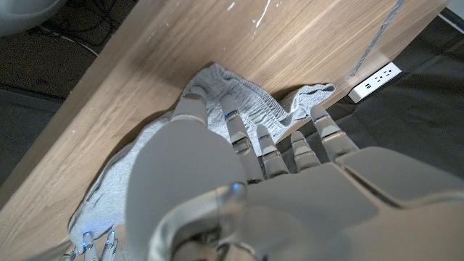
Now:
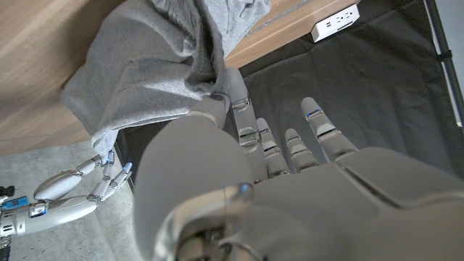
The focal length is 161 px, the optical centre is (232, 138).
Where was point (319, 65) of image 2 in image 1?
[370, 123]
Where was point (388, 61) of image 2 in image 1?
[461, 103]
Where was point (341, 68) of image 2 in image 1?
[400, 121]
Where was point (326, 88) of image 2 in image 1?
[389, 144]
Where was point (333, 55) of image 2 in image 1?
[384, 110]
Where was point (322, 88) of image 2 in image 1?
[385, 146]
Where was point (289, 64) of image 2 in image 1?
hidden
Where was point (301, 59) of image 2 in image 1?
[347, 121]
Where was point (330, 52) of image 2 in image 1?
[378, 108]
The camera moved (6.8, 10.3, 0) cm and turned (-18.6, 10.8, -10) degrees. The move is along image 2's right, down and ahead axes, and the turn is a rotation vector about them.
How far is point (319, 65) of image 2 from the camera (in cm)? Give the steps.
Same point in image 1: (370, 123)
Lens distortion: small, but non-square pixels can throw off triangulation
Depth by eye ≈ 69.6 cm
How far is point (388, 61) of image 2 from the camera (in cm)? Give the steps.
Same point in image 1: (461, 103)
Lens distortion: small, but non-square pixels can throw off triangulation
Depth by eye ≈ 62.8 cm
